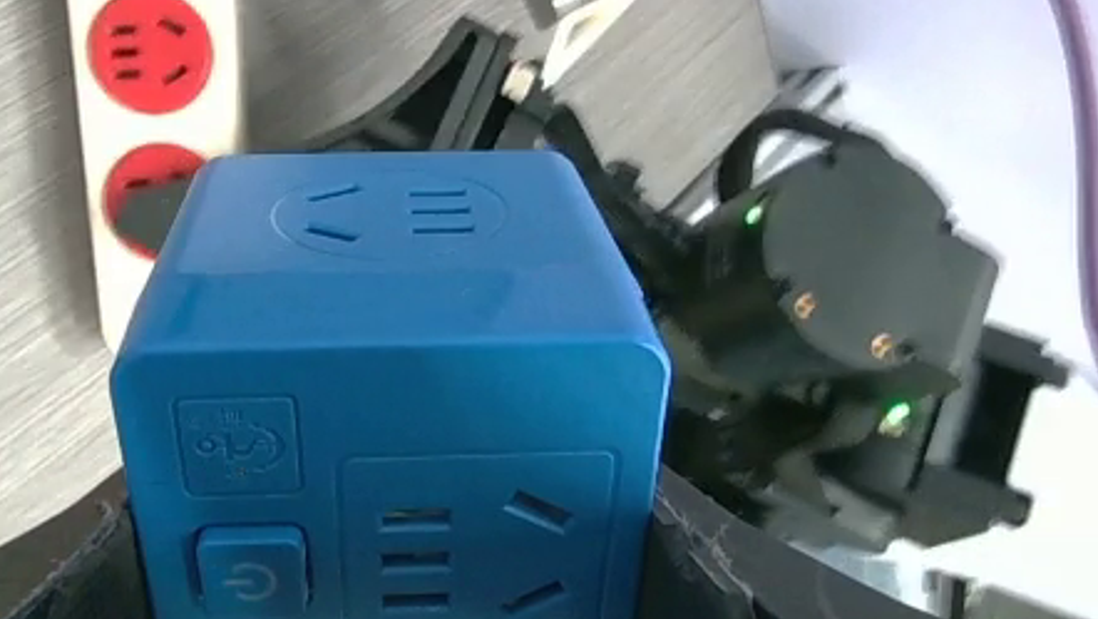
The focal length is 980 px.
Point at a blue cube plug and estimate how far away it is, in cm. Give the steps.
Position in the image: (388, 384)
Edge pixels: (123, 445), (660, 438)
Apparent size = √((660 − 123)² + (445 − 438)²) = 537 px
Real size ≈ 5.7 cm
Distance = focal length × real size ÷ apparent size = 980 × 5.7 ÷ 537 = 10.4 cm
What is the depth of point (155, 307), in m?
0.104
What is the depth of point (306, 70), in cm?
37.1
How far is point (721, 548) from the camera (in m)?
0.099
